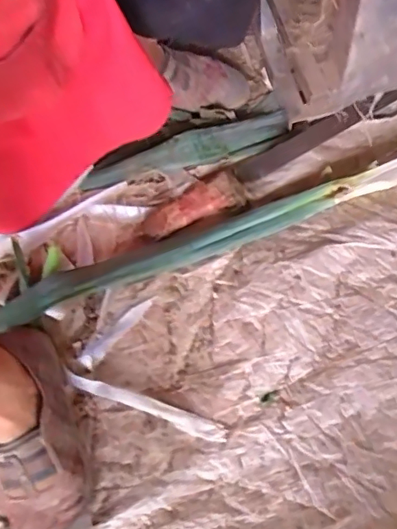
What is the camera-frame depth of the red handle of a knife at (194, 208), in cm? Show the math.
Edge pixels: (141, 227), (244, 187)
True size across the line of sight ≈ 13.7 cm
Apparent size = sqrt((244 - 141)^2 + (227 - 187)^2) = 110 px
Focal length ≈ 520 px
Depth = focal length * true size / apparent size = 520 * 13.7 / 110 = 64.8 cm
